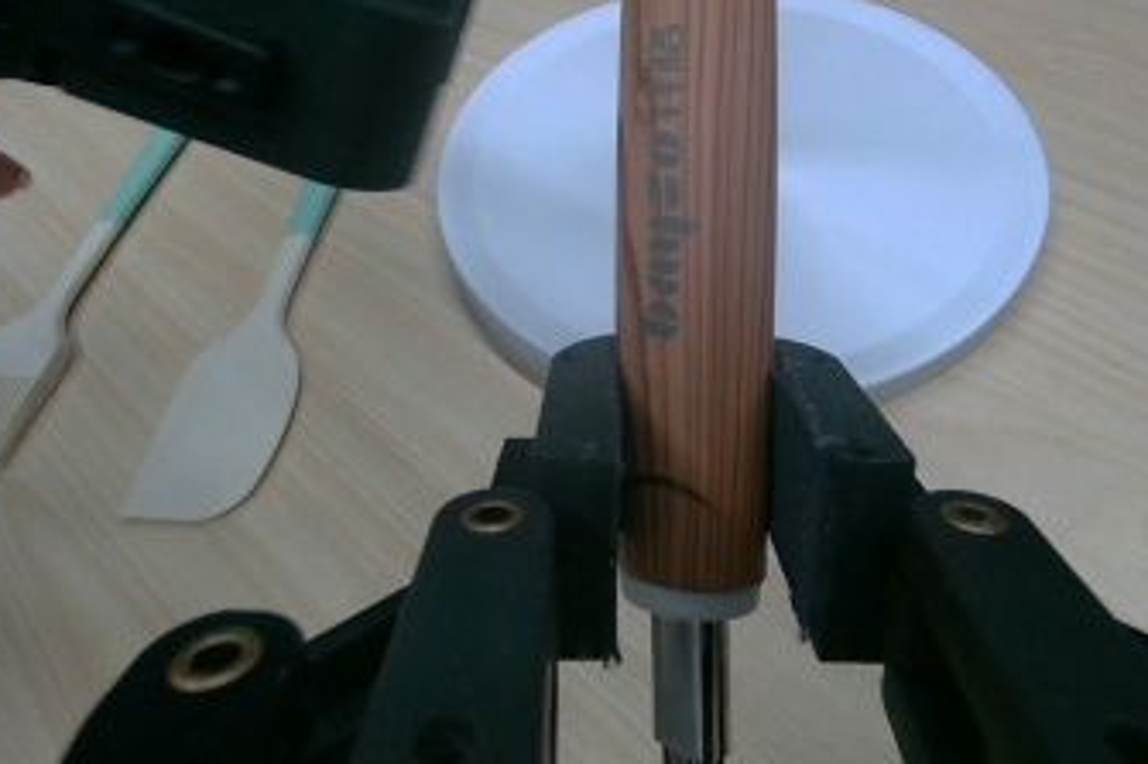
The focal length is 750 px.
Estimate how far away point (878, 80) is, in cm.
27.9
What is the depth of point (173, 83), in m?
0.088
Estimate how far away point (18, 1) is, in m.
0.082
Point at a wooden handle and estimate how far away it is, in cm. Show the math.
Pixel: (693, 231)
Edges: (618, 277), (772, 277)
Span in pixels = 772 − 618 = 154 px
Physical span ≈ 1.8 cm
Depth = focal length × physical span / span in pixels = 750 × 1.8 / 154 = 8.8 cm
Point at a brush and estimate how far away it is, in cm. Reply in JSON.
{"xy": [8, 368], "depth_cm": 23.8}
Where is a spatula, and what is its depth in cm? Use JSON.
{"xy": [227, 405], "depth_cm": 23.1}
